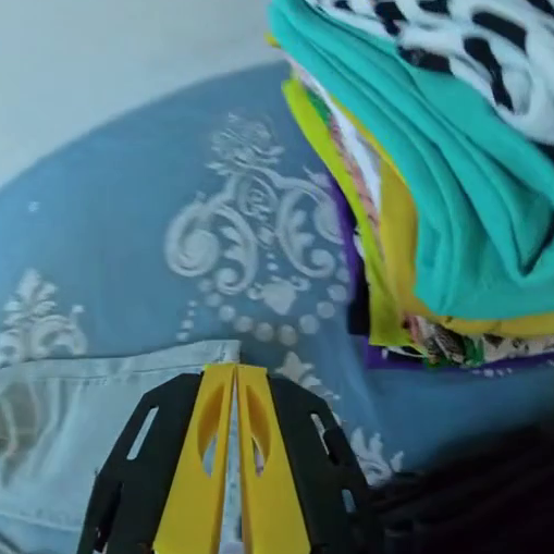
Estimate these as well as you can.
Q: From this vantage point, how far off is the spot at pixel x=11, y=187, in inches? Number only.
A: 18.8
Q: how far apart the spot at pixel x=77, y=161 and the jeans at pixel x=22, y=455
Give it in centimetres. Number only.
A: 47.1
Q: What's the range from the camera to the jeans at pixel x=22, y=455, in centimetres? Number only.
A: 27.5
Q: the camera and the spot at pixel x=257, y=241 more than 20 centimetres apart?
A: Yes
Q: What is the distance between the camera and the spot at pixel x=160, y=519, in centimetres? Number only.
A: 4.9
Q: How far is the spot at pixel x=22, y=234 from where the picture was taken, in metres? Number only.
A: 0.419
